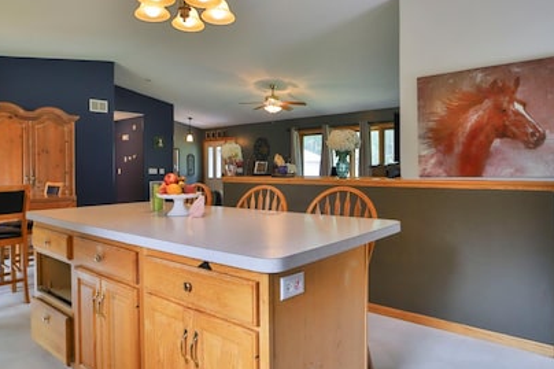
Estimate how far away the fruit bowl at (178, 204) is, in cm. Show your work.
Edge pixels: (157, 196), (201, 196)
True size ≈ 22.7 cm
Size in the image = 201 - 157 = 44 px
Focal length ≈ 390 px
Depth = focal length × true size / size in the image = 390 × 22.7 / 44 = 201.2 cm
